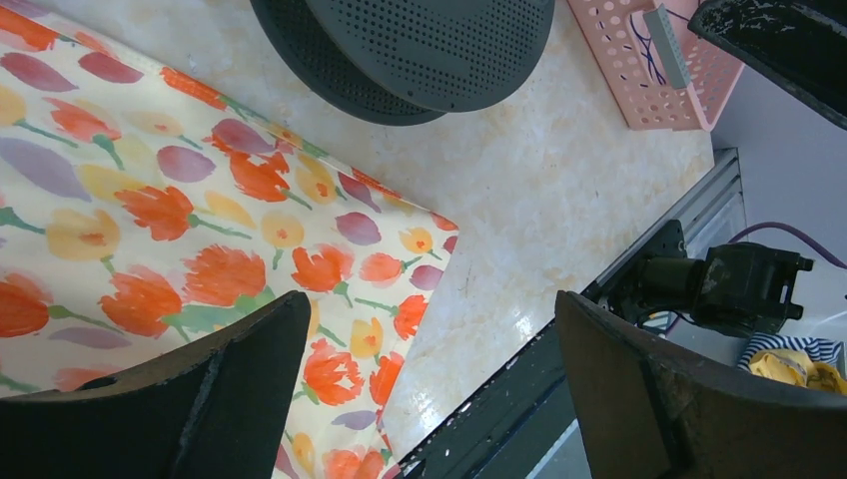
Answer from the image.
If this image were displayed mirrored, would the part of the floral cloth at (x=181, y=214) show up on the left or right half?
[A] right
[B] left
[A]
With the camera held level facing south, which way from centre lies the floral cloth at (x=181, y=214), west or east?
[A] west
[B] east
[B]
